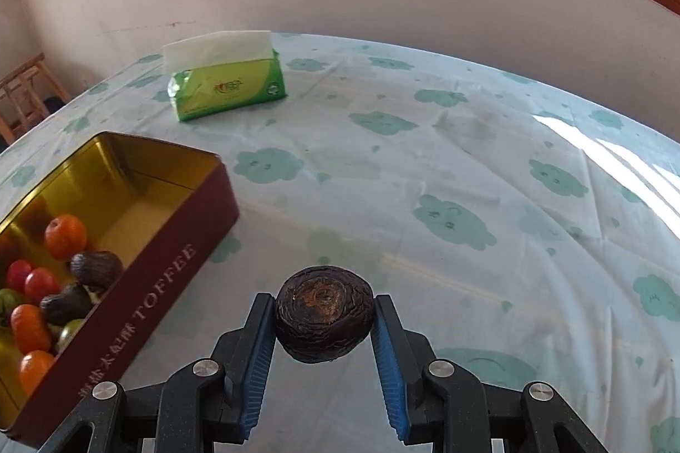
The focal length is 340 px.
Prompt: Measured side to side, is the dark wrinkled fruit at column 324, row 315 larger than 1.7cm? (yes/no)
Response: Yes.

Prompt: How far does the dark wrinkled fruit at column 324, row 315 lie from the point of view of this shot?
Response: Approximately 10.6cm.

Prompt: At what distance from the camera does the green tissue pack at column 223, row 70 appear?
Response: Approximately 35.0cm.

